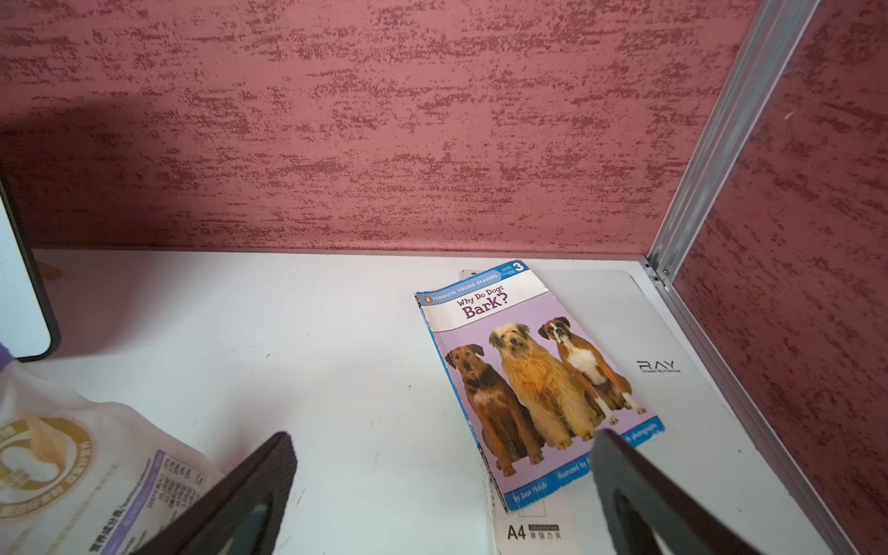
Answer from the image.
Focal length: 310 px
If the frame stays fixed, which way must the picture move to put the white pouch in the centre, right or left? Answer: Right
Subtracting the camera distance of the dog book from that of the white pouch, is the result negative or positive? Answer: Negative
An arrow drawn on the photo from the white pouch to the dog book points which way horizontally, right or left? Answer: Right
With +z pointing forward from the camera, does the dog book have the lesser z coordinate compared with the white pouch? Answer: No
